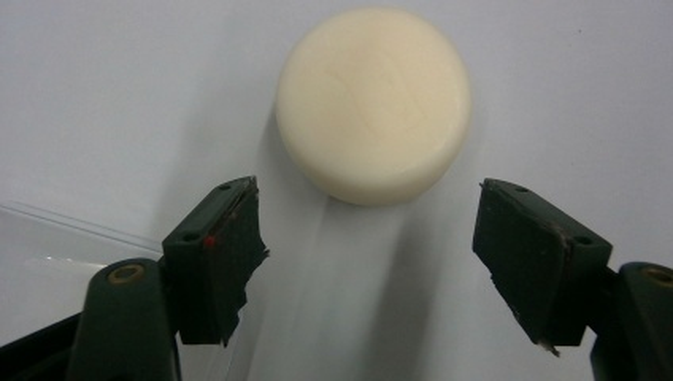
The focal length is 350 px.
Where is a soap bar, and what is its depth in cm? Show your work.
Location: (373, 102)
Opposite edges: (306, 36), (444, 174)
Span in pixels = √((444 − 306)² + (174 − 36)²) = 195 px
Actual span ≈ 6.4 cm
Depth = focal length × actual span ÷ span in pixels = 350 × 6.4 ÷ 195 = 11.5 cm
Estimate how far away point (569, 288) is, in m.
0.07
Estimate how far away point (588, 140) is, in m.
0.14
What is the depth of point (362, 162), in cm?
10.4
